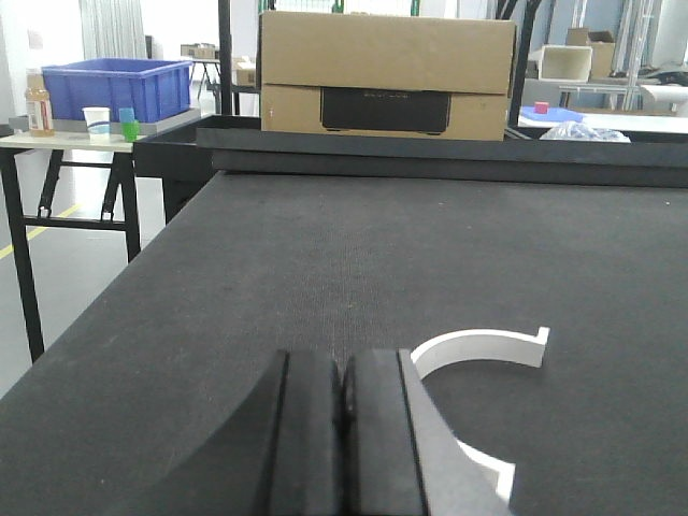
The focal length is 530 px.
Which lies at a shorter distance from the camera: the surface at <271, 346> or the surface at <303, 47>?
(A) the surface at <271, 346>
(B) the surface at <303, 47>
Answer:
A
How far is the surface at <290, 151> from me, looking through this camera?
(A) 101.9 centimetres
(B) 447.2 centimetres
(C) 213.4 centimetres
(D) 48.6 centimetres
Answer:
A
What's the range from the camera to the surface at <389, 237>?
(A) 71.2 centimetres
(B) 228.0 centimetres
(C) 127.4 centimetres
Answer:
A
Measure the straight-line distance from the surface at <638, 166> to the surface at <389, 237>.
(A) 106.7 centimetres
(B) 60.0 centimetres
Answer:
B
